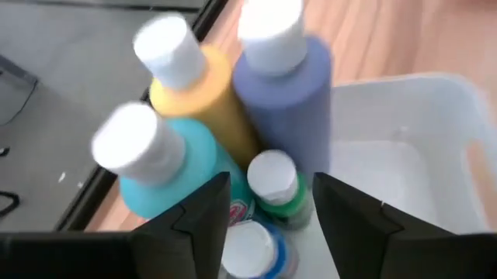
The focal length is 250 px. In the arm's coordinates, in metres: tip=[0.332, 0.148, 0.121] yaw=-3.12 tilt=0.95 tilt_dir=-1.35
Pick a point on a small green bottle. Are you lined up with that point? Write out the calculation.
Small green bottle: pixel (276, 186)
Going straight down, the gripper lands at: (290, 217)
Offset right in the image ≈ -0.002 m
Offset up in the image ≈ 0.008 m
Image right, in the arm's axes = (cos(yaw), sin(yaw)) = (cos(-3.12), sin(-3.12)) = (-1.000, -0.022)
Image up, in the arm's axes = (-sin(yaw), cos(yaw)) = (0.022, -1.000)
Move = offset right · image right + offset up · image up = -0.002 · (-1.000, -0.022) + 0.008 · (0.022, -1.000) = (0.002, -0.008) m
New position = tip + move = (0.332, 0.148) + (0.002, -0.008) = (0.334, 0.140) m
Distance to move = √(0.002² + (-0.008)²) = 0.008 m
Lined up (within 0.02 m)? 0.008 < 0.02, so yes
